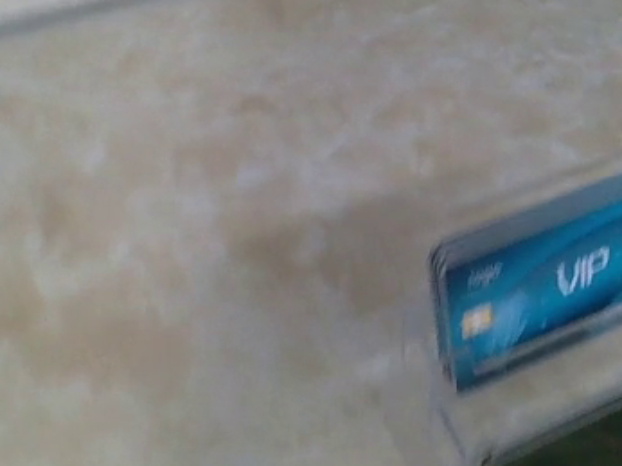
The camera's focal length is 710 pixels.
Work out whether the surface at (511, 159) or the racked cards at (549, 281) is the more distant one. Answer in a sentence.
My answer is the surface at (511, 159).
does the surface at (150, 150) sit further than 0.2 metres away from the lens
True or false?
True.
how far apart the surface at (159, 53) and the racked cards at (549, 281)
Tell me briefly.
0.307 metres
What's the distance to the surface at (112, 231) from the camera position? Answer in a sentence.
It's roughly 0.373 metres from the lens.
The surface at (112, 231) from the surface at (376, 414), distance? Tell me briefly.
Close to 0.166 metres.
